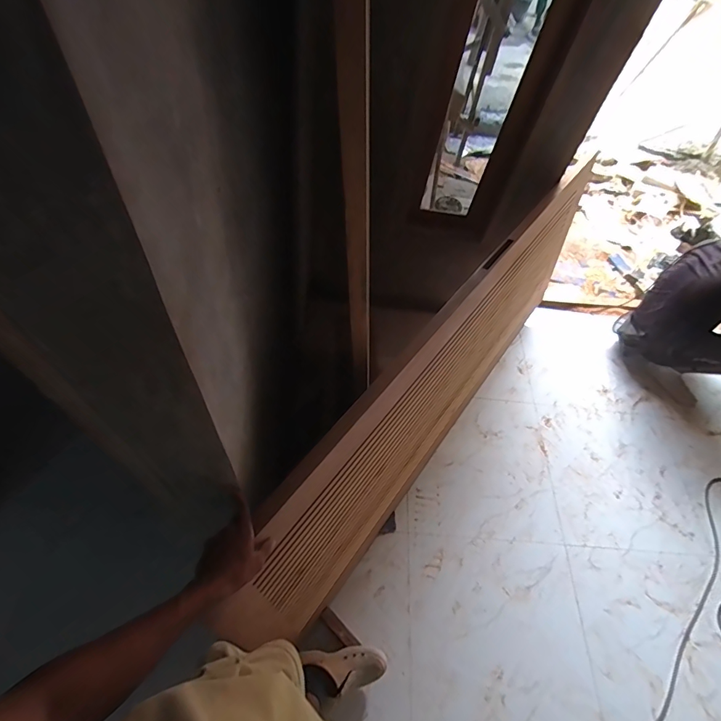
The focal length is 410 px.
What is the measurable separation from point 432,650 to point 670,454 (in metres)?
1.240

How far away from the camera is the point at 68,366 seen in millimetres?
390

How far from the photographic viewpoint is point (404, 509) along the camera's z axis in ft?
4.784

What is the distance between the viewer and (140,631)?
1.582 feet

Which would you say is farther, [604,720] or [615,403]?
[615,403]

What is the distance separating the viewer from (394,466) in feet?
3.857

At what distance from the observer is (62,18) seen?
0.169 meters

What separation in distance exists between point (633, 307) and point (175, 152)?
7.036ft

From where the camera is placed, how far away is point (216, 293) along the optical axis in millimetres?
444

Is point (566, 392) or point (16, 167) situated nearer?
point (16, 167)

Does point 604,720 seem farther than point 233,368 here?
Yes

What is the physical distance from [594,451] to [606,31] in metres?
1.384

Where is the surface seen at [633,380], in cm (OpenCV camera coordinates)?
(121.1, 8.9, 180.6)

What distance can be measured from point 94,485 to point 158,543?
0.941 ft

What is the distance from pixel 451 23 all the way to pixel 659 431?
1690 mm

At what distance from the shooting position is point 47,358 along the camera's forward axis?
15.02 inches

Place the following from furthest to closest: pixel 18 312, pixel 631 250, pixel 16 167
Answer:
pixel 631 250
pixel 18 312
pixel 16 167

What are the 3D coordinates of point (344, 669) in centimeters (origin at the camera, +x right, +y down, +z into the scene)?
(-4.4, 83.2, 109.7)

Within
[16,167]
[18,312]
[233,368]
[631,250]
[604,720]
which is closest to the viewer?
[16,167]

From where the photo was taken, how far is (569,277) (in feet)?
7.094

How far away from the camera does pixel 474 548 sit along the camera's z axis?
1402 millimetres

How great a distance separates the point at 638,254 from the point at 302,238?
1994 millimetres

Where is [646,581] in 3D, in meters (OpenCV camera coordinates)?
(0.968, 0.749, 1.382)
